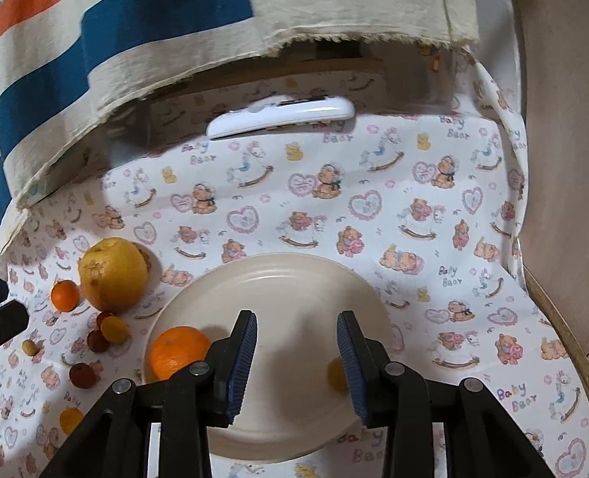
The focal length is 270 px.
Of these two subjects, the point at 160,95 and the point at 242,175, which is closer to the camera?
the point at 242,175

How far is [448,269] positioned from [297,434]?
0.230 metres

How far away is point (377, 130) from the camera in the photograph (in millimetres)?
231

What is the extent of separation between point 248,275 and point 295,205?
8.7 centimetres

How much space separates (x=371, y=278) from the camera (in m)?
0.278

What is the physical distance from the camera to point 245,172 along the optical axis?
256mm

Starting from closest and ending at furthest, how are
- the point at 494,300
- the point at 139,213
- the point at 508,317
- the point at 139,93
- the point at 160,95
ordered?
1. the point at 139,93
2. the point at 508,317
3. the point at 494,300
4. the point at 139,213
5. the point at 160,95

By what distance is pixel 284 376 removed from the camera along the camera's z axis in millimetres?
178

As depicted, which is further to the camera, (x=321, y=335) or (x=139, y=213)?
(x=139, y=213)

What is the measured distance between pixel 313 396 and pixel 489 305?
0.207 meters

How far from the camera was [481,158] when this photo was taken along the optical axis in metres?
0.236

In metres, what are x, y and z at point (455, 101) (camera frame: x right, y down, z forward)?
(0.204, -0.178, 0.263)

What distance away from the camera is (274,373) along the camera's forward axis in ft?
0.591

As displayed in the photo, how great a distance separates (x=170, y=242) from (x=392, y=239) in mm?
261

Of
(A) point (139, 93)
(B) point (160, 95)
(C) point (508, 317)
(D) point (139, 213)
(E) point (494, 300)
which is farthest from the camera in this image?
(B) point (160, 95)

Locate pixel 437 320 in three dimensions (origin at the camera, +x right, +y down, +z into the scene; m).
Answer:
(0.138, 0.078, 0.223)

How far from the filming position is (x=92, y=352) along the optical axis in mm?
211

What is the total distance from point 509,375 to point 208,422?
0.223 metres

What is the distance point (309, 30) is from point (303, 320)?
226 mm

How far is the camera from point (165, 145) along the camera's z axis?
0.914 feet

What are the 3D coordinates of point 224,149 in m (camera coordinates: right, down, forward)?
(-0.068, -0.087, 0.244)

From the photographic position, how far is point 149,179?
10.15 inches

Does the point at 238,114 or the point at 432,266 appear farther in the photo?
the point at 432,266
